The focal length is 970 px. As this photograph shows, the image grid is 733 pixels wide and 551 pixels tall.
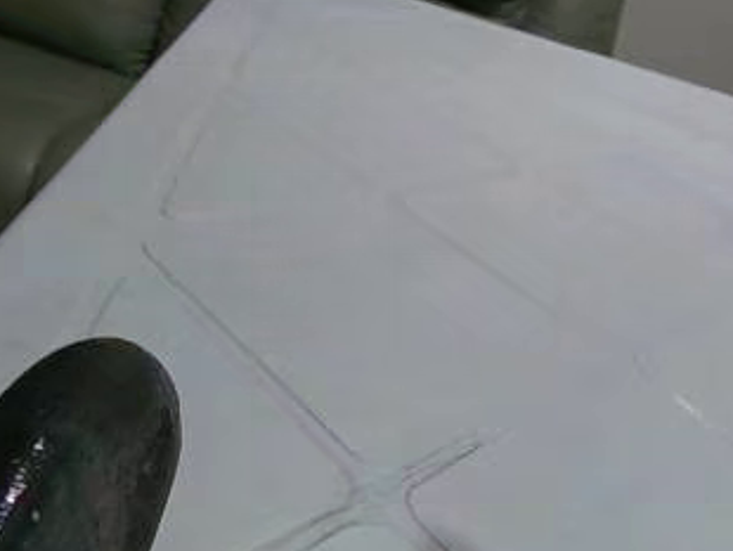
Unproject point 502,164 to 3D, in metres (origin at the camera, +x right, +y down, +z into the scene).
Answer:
(0.064, -0.051, 0.450)

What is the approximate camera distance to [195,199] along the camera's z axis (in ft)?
1.025

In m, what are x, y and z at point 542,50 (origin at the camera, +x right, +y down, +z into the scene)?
(0.138, -0.174, 0.753)

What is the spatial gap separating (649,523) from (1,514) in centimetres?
18.1

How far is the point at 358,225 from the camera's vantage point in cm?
33.2

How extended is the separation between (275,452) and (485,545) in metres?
0.048

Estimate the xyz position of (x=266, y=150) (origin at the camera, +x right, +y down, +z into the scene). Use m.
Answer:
(-0.038, -0.048, 0.375)

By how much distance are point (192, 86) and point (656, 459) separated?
0.264m

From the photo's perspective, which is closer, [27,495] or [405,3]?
[27,495]

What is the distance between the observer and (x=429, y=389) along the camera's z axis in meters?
0.247

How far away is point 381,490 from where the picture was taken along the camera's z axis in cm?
20.3

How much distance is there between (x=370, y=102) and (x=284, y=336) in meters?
0.254

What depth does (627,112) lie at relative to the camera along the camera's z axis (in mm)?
664

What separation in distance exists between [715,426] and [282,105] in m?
0.243

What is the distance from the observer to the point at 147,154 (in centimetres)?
33.5

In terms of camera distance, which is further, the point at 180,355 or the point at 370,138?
the point at 370,138

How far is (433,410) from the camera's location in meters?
0.237

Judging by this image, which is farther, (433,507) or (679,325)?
(679,325)

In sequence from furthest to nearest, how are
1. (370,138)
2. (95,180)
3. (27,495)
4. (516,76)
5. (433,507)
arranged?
1. (516,76)
2. (370,138)
3. (95,180)
4. (433,507)
5. (27,495)

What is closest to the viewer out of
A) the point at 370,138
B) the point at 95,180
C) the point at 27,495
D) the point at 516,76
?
the point at 27,495

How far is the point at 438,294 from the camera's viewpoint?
30.0 cm

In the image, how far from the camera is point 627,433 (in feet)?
0.832

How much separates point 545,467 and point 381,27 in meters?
0.486
